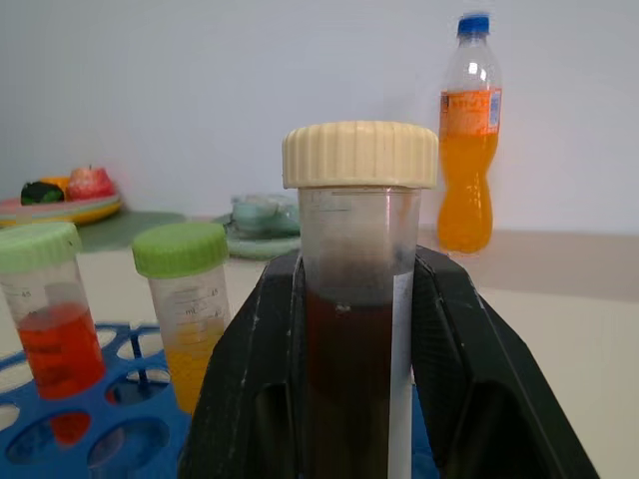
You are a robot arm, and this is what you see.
What depth would a depth sensor at the camera report for pixel (481, 60) in cm?
=> I'd estimate 41 cm.
camera to pixel (240, 336) distance pls
I need it in cm.
=> 7 cm or so.
Can you tell if the cream cap near (360, 157) is more than 10 cm away from the camera? Return a boolean.
=> false
